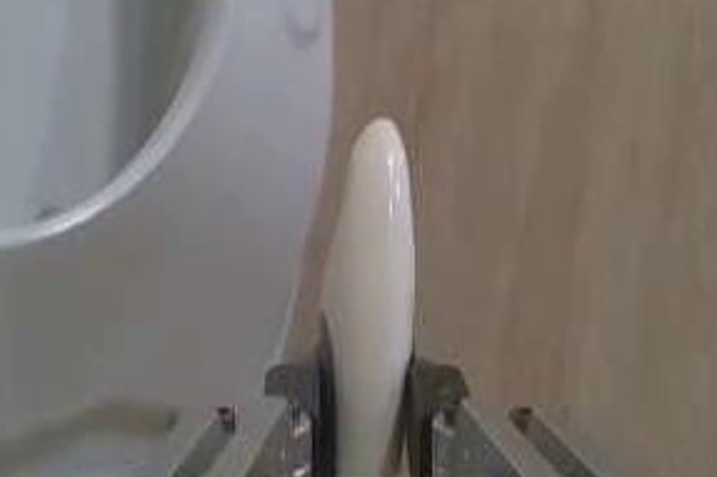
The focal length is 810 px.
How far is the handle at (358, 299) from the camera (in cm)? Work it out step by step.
True size ≈ 2.2 cm
Opposite edges: (323, 299), (415, 299)
Size in pixels = 415 − 323 = 92 px
Depth = focal length × true size ÷ size in pixels = 810 × 2.2 ÷ 92 = 19.4 cm
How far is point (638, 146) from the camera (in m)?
0.642
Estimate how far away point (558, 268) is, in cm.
65.5
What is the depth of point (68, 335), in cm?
32.2
